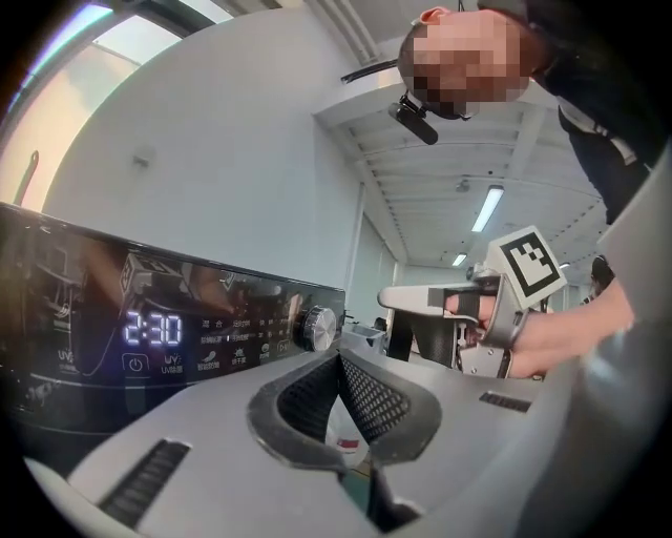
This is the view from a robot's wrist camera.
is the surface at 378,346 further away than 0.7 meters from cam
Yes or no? yes
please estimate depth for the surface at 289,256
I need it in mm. I'd estimate 1167 millimeters.
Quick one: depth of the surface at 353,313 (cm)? The surface at 353,313 sits about 269 centimeters away.
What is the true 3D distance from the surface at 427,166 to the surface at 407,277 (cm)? Close to 399 centimeters.
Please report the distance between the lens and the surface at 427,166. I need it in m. Approximately 1.71 meters.
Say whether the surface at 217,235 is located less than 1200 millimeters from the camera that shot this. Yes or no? yes
